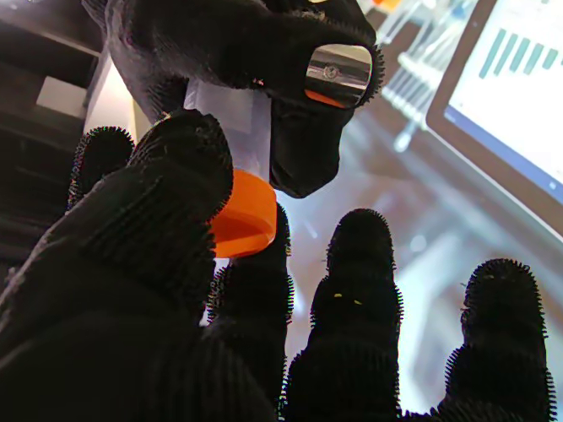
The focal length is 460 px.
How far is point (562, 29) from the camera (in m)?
0.663
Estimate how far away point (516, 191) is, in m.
0.649
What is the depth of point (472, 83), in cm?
75.9
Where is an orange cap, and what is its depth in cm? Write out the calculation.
Pixel: (244, 224)
Edges: (230, 258), (264, 181)
Size in the image = √((264 - 230)² + (258 - 181)²) = 84 px
Actual size ≈ 2.6 cm
Depth = focal length × actual size / size in the image = 460 × 2.6 / 84 = 14.2 cm
